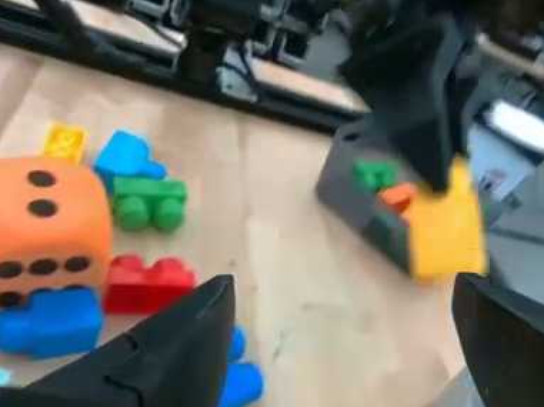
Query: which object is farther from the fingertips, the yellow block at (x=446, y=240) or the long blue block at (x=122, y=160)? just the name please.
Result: The long blue block
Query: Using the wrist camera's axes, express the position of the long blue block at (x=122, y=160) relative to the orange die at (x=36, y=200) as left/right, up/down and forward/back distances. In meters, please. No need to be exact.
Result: Right 0.00m, up 0.04m, forward 0.13m
